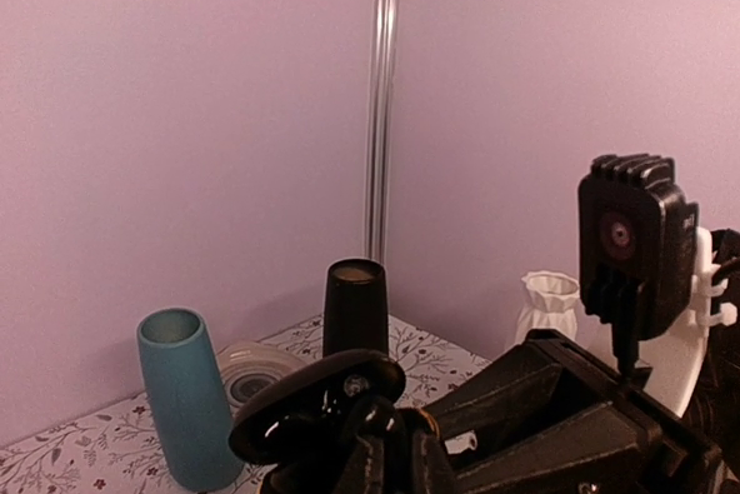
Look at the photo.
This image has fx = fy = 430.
[request] If the robot's leftward approach in the camera view was meant to end in line with the white vase, which error did it make, stopped short or overshot?
[reply] overshot
[request] If a robot asked for the item further left, in the camera's view, chose wrongly, which did it take, the white vase or the teal cup?
[reply] the white vase
[request] If the image were flipped top to bottom before planning, on which side, right or left, would the teal cup appear?
[reply] left
